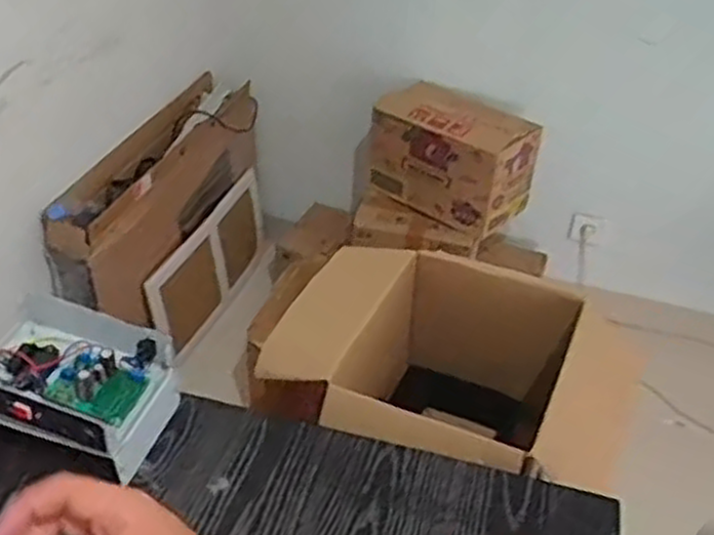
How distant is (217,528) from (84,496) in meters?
0.479

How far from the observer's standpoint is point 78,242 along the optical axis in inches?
65.66

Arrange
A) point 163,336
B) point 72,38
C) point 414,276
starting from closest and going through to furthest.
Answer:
point 414,276, point 72,38, point 163,336

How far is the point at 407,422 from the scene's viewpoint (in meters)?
1.020

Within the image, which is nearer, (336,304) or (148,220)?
(336,304)

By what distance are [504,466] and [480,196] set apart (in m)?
1.052

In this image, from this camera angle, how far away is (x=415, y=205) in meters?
2.042

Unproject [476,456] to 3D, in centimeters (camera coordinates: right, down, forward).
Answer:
(14.8, 23.4, 99.4)

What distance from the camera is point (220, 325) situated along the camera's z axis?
2.176m

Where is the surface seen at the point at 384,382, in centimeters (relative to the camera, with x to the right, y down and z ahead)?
(4.9, 20.8, 144.1)

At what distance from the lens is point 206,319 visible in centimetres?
215.7

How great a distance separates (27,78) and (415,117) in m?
0.862

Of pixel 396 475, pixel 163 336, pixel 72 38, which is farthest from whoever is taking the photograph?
pixel 163 336

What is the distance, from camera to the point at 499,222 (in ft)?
6.741

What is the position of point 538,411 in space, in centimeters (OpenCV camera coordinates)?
(30.4, 24.2, 135.3)

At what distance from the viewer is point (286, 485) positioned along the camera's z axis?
3.032 feet

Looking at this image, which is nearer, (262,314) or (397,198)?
(262,314)

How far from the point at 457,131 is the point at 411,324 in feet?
2.207

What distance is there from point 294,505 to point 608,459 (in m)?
1.469

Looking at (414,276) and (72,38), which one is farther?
(72,38)

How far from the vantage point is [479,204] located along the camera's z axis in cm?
194.3

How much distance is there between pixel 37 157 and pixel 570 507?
154.0 centimetres

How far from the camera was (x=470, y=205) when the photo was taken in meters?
1.959
